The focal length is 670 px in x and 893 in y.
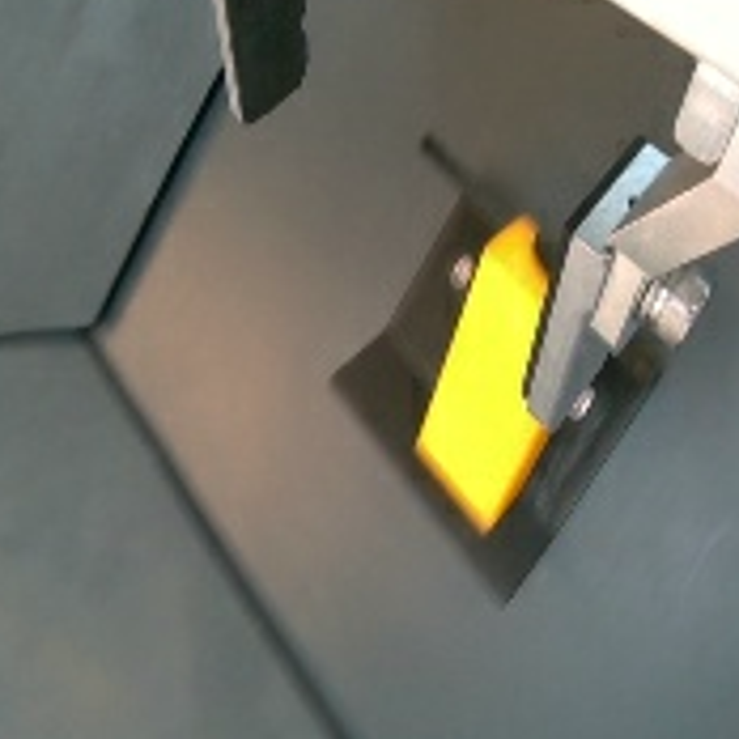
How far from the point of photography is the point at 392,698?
0.36 meters

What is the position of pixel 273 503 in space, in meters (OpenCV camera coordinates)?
(-0.057, 0.060, 0.399)

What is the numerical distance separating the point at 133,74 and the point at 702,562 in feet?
1.23

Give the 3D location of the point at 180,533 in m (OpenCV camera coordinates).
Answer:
(-0.116, 0.075, 0.409)

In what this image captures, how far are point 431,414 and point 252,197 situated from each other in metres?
0.17

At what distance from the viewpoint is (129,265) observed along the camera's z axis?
0.45 metres

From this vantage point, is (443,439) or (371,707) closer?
(443,439)

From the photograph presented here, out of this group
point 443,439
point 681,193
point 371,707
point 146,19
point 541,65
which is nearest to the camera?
point 681,193

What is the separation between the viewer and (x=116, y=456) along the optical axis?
426 mm

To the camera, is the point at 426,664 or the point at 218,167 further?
the point at 218,167

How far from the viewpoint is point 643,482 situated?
314 mm

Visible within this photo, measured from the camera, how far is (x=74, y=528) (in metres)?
0.40

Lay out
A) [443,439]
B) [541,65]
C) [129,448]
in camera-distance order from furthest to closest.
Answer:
[129,448] > [541,65] > [443,439]

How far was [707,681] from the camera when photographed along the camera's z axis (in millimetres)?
301

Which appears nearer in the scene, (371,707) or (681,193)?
(681,193)

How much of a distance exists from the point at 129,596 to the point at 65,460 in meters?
0.08

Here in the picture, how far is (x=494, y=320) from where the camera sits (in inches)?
10.40

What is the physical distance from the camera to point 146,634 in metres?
0.38

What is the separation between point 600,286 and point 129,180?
14.80 inches

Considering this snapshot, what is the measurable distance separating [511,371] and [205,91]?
0.835 feet

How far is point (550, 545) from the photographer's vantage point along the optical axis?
0.33 metres

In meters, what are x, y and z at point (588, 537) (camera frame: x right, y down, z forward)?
(0.106, 0.061, 0.324)

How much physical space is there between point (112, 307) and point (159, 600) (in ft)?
0.52
